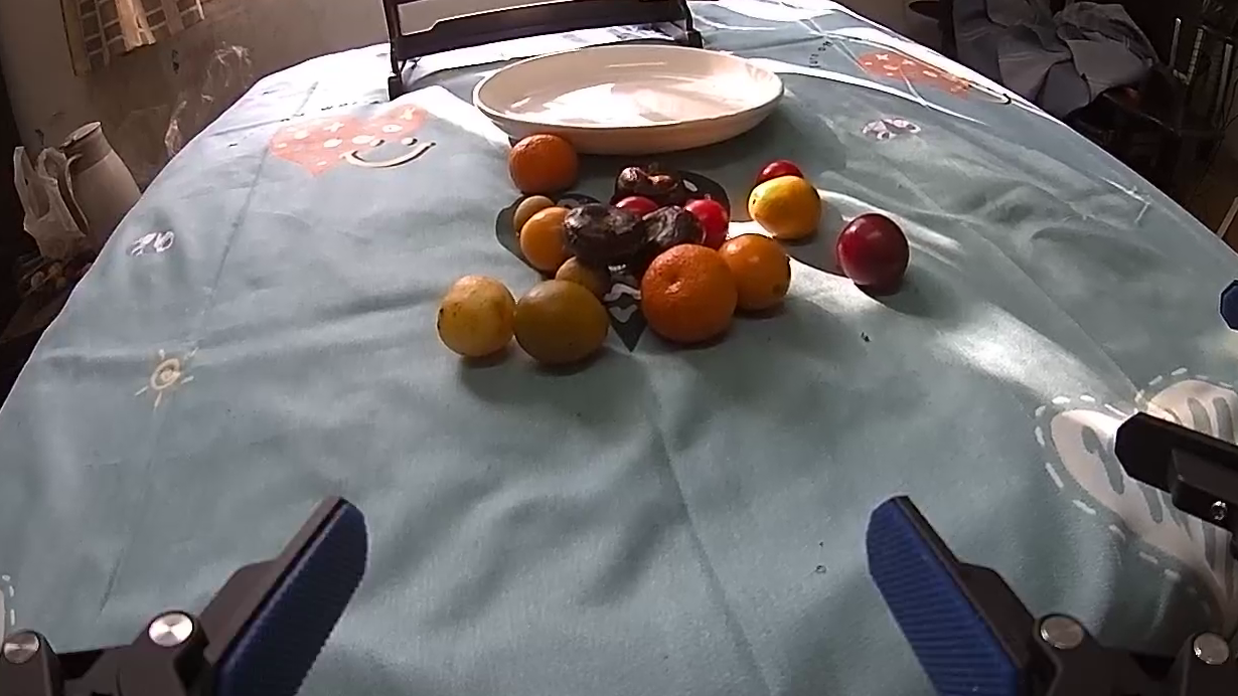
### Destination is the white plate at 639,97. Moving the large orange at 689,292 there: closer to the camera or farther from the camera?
farther

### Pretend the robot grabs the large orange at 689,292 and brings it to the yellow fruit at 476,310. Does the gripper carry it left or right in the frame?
left

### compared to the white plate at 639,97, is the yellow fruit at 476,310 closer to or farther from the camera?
closer

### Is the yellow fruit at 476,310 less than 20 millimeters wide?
No.

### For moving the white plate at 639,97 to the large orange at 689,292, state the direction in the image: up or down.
down

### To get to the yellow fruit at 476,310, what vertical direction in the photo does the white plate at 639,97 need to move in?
down

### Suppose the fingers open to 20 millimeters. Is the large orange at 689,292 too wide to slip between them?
Yes.

